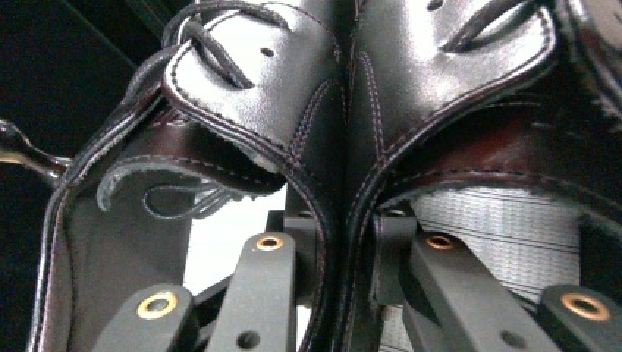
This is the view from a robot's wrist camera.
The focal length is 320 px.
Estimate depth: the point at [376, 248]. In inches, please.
3.1 inches
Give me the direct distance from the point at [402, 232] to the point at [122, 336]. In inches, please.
2.4 inches
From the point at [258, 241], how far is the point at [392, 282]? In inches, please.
1.4 inches
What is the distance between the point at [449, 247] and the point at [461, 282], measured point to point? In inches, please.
0.5 inches
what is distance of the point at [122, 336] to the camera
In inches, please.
2.0 inches
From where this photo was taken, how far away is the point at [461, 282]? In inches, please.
2.4 inches
